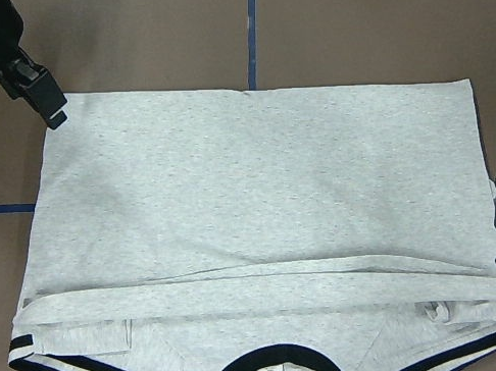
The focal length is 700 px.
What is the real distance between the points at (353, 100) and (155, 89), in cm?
24.9
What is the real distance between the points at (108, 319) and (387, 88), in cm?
42.5
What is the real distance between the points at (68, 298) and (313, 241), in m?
0.273
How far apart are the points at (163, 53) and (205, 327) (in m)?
0.350
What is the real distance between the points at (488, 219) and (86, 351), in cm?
47.3
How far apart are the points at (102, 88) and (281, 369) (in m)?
0.402
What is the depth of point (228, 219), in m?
0.819
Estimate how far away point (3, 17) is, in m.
0.667
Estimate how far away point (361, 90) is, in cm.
88.3
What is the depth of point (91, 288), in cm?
77.2
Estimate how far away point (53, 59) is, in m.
0.900
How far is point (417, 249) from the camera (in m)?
0.807
